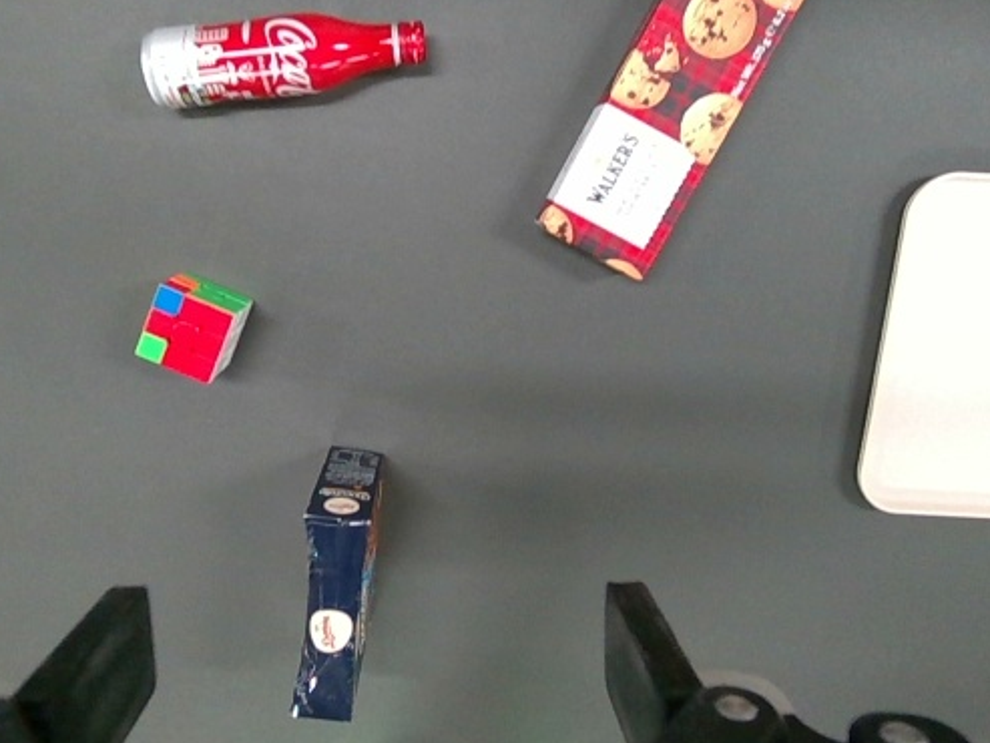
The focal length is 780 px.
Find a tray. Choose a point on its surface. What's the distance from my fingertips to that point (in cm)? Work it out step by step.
Where the fingertips would meet: pixel (371, 585), depth ≈ 16.3 cm
Tray: pixel (974, 344), depth ≈ 55.8 cm
Ahead = object depth − fingertip depth = 55.8 − 16.3 = 39.5 cm
Right of the fingertips ≈ 40.6 cm
Down from the fingertips ≈ -4.6 cm
Distance = √(ahead² + right² + down²) = √(39.5² + 40.6² + (-4.6)²) = 56.8 cm
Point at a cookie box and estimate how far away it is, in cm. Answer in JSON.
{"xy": [340, 585], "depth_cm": 44.7}
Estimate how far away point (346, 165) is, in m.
0.535
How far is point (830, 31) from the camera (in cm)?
51.2
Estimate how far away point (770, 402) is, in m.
0.577
